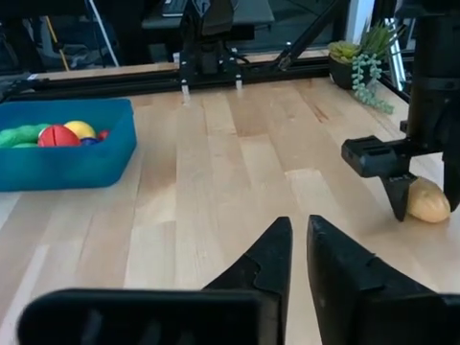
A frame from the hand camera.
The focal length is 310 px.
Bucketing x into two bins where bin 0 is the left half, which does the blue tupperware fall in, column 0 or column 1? column 0
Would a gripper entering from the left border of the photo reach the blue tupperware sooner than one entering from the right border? yes
